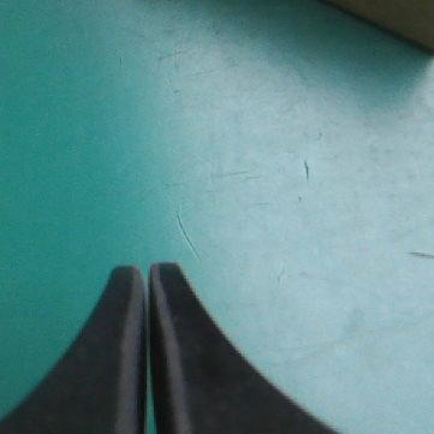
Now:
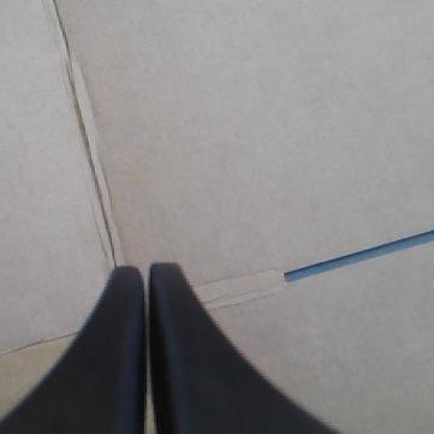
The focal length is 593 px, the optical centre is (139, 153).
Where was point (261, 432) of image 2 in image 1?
on the gripper
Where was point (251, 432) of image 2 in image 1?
on the gripper
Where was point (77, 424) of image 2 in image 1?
on the gripper
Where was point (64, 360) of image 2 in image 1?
on the gripper
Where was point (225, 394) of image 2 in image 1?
on the gripper
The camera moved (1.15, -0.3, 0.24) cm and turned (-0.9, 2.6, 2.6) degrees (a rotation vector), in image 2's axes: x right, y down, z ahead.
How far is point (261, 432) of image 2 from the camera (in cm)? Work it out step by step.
In image 1: it moves with the camera, so can't triangulate
Depth ~ 6.4 cm
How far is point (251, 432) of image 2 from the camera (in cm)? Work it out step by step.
In image 1: it moves with the camera, so can't triangulate
Depth ~ 6.4 cm
